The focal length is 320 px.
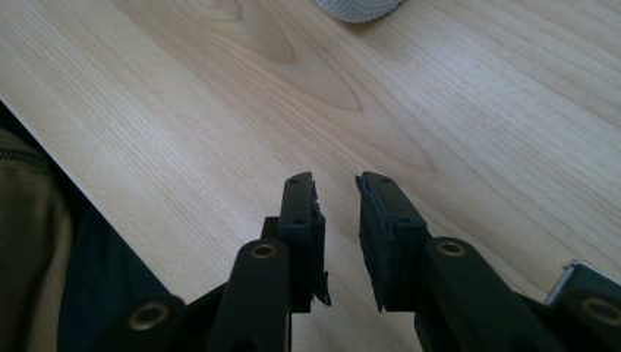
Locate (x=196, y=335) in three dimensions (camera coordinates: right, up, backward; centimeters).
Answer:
(-2.2, -3.0, -6.0)

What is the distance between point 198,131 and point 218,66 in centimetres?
3.3

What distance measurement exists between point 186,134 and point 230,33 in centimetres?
5.4

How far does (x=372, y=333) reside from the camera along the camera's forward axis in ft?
0.425

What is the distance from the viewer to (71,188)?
0.247 m

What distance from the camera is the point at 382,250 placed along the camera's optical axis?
7.6 centimetres

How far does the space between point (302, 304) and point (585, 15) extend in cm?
15.6

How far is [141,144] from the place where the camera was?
6.25 inches

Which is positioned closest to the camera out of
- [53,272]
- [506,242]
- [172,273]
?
[506,242]

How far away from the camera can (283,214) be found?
78mm

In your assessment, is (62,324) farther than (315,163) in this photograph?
Yes

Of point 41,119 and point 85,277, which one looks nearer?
point 41,119

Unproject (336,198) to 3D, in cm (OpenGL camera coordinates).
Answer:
(1.1, -1.0, -13.8)

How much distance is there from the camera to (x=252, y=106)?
15.0cm

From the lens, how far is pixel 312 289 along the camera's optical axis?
0.077 meters

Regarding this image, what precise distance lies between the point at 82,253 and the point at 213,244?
0.156 m

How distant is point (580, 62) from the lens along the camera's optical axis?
0.126 meters

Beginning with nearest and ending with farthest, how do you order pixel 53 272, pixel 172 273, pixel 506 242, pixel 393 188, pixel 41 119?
pixel 393 188 → pixel 506 242 → pixel 172 273 → pixel 41 119 → pixel 53 272

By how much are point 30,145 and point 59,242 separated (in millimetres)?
80

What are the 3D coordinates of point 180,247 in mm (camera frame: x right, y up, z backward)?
(-60, -33, -149)

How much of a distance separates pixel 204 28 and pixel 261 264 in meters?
0.139

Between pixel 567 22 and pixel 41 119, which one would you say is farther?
pixel 41 119

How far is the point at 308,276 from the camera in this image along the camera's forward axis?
0.075 metres
